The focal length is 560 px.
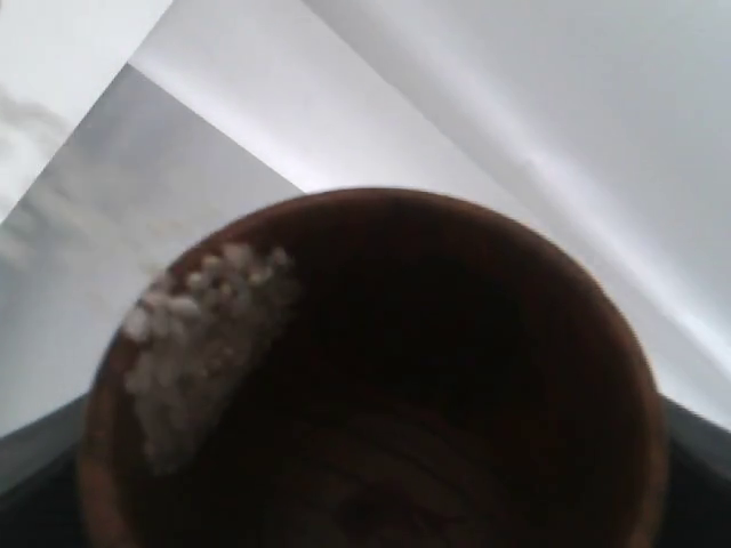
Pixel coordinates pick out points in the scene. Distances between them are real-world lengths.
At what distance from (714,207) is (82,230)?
1.172 feet

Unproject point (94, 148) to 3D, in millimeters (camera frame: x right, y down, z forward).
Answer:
(-152, -58, 320)

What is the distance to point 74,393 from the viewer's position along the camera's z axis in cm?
32.9

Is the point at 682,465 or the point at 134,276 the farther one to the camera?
the point at 134,276

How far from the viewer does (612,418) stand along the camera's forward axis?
0.078m

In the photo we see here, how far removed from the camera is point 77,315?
1.080 feet

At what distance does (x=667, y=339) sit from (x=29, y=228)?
0.367m

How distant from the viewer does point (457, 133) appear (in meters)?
0.305

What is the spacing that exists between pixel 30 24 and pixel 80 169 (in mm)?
119

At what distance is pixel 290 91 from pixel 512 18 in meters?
0.128

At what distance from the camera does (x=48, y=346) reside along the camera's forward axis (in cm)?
32.8

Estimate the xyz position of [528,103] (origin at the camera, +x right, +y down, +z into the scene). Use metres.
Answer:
(0.089, -0.081, 0.308)

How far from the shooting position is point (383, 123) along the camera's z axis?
29.9cm

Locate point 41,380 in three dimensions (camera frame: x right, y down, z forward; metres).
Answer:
(-0.186, 0.075, 0.327)

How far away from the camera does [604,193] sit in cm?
31.2

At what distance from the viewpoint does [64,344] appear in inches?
12.93

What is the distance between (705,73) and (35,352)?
410mm

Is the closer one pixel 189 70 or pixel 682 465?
pixel 682 465

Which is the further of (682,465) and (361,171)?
(361,171)

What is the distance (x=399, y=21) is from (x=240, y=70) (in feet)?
0.292

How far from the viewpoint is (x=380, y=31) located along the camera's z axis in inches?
11.94
